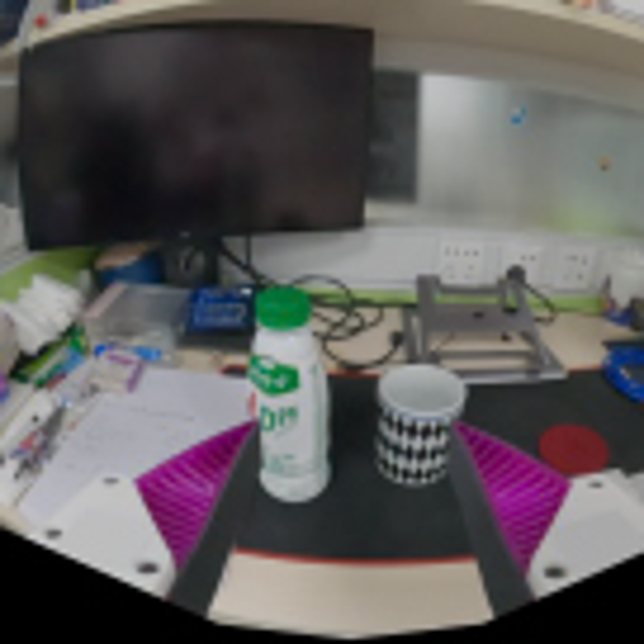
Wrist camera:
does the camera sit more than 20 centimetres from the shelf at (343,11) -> yes
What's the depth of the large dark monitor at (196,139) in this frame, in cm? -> 53.0 centimetres
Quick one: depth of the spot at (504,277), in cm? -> 68.6 centimetres
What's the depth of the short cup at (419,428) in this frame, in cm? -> 34.0 centimetres
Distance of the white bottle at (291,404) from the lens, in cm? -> 30.0 centimetres
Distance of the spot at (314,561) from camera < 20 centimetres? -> no
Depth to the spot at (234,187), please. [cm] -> 57.4 centimetres
